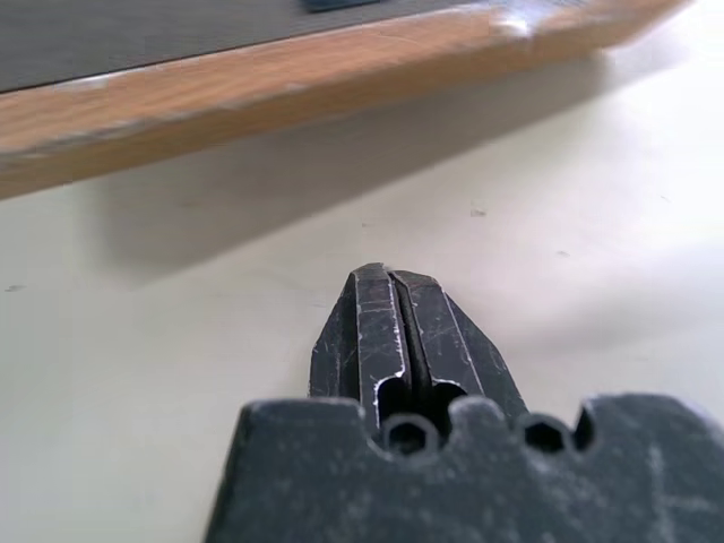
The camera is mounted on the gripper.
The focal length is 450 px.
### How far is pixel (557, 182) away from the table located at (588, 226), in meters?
0.015 meters.

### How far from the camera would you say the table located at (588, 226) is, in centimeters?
12.1 centimeters.

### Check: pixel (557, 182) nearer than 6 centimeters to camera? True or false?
False.

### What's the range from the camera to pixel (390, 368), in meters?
0.065 meters.

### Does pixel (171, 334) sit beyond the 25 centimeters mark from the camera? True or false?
False.

